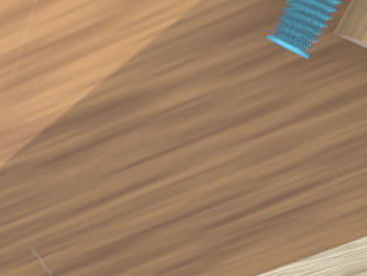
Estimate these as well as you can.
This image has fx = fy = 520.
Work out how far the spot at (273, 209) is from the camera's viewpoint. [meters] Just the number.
0.213
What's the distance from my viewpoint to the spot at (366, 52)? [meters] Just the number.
0.199
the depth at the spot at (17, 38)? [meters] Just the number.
0.180
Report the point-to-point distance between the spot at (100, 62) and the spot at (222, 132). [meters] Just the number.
0.053
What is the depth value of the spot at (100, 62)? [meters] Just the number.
0.187
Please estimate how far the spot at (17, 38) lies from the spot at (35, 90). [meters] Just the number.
0.019
